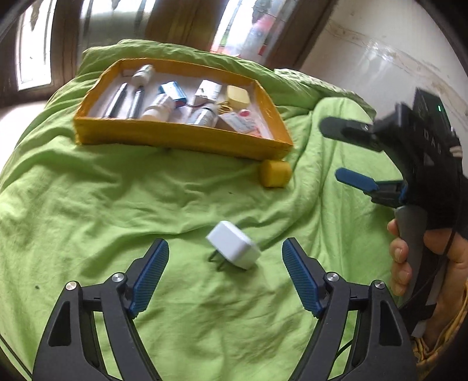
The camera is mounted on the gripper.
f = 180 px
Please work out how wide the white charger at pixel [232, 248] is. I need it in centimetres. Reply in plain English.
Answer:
Probably around 3 centimetres.
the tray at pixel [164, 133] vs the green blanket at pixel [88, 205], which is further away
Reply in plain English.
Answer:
The tray sits farther back.
